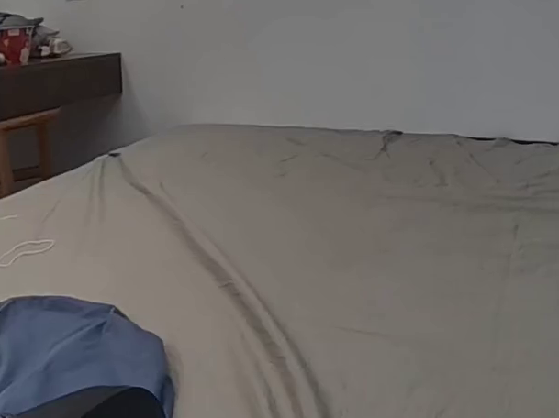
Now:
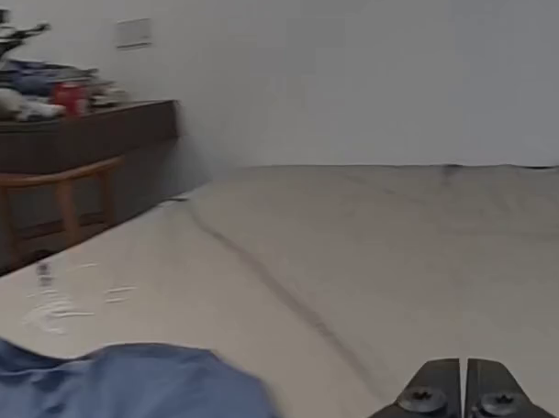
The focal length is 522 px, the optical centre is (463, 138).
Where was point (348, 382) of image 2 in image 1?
[247, 343]
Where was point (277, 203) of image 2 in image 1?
[210, 161]
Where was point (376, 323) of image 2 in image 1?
[287, 285]
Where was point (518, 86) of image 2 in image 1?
[465, 55]
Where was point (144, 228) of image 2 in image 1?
[74, 181]
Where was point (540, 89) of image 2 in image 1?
[487, 59]
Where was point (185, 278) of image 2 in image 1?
[105, 231]
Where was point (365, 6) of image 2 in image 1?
out of view
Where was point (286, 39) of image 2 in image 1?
out of view
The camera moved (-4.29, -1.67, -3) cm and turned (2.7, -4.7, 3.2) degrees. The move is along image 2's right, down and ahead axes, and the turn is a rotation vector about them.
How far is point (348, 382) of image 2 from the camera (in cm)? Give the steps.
In image 1: (247, 343)
Lens distortion: too large to triangulate
Estimated depth ~ 49.7 cm
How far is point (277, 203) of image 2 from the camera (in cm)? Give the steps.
In image 1: (210, 161)
Lens distortion: too large to triangulate
Estimated depth ~ 118.3 cm
